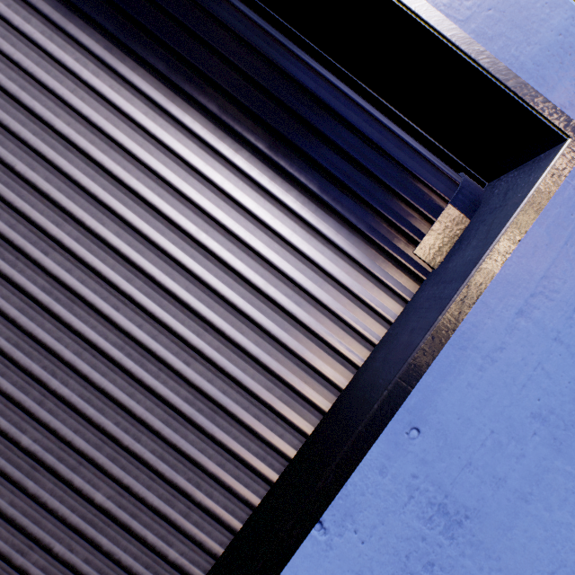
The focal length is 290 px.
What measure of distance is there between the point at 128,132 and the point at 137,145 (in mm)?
80

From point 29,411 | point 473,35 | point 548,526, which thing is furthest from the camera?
point 29,411

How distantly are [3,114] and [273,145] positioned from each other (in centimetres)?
130

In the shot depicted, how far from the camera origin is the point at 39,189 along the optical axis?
1.37 meters

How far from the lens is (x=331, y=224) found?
143 centimetres

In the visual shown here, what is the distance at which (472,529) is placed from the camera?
1.06 metres

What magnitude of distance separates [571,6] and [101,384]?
2609 millimetres

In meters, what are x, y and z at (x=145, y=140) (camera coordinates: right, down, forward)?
(-0.69, -0.72, 1.41)

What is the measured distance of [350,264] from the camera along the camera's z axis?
1.43 metres

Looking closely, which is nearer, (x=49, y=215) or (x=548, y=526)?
(x=548, y=526)

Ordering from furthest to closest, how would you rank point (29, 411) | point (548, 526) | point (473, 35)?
point (29, 411)
point (473, 35)
point (548, 526)

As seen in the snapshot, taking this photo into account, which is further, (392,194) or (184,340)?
(392,194)

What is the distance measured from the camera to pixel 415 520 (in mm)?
1051

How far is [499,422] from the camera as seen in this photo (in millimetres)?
1085

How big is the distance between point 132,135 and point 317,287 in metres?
1.17

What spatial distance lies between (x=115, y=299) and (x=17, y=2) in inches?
60.8

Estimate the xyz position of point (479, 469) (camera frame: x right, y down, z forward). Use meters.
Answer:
(0.72, 0.68, 1.07)

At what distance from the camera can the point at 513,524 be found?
1.07 metres

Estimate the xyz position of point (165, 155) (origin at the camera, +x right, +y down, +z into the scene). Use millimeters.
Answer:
(-597, -645, 1409)

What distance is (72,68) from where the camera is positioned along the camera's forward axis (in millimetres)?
1407

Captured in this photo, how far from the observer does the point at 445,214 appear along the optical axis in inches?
56.8

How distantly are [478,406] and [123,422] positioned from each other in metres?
1.51

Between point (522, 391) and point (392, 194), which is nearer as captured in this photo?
point (522, 391)
